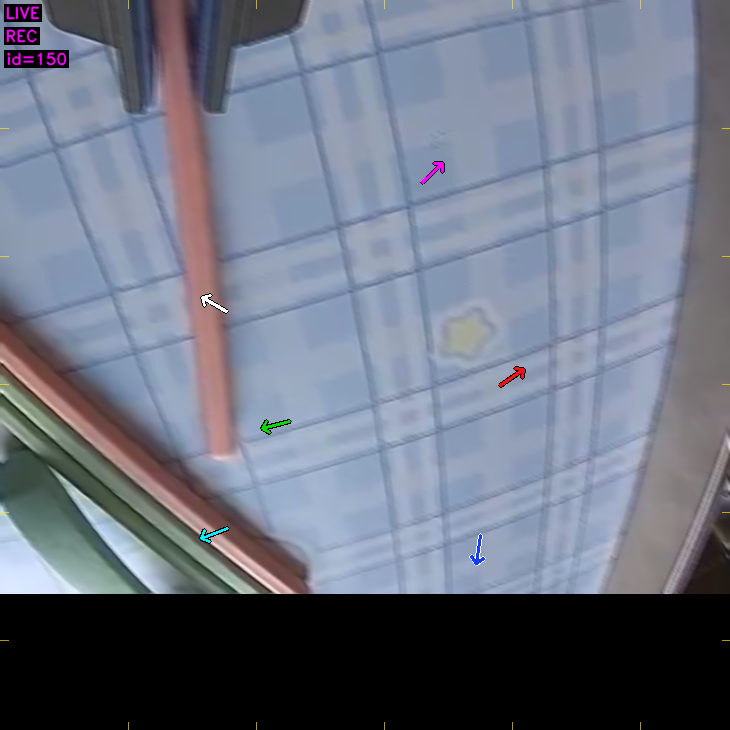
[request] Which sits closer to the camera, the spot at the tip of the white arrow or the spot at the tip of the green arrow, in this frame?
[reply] Comparing the spot at the tip of the white arrow and the spot at the tip of the green arrow, the smaller distance from the camera belongs to the spot at the tip of the white arrow.
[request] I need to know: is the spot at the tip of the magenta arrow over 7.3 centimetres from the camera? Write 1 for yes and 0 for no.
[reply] 1
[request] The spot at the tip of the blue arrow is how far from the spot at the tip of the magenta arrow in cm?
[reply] The distance from the spot at the tip of the magenta arrow to the spot at the tip of the blue arrow is 14.0 centimetres.
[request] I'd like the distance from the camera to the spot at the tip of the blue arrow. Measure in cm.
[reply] In this image, the depth of the spot at the tip of the blue arrow is roughly 22.1 centimetres.
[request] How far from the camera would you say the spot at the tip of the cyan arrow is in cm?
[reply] The range from the camera to the spot at the tip of the cyan arrow is 17.7 centimetres.
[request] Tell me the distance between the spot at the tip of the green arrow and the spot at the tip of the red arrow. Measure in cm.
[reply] In the real scene, the spot at the tip of the green arrow and the spot at the tip of the red arrow are separated by 7.1 centimetres, point to point.
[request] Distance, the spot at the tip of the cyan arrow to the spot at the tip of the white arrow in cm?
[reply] Straight-line distance, the spot at the tip of the cyan arrow to the spot at the tip of the white arrow: 7.3 centimetres.
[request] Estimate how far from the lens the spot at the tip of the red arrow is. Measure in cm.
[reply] The image puts the spot at the tip of the red arrow at a depth of 18.3 centimetres.
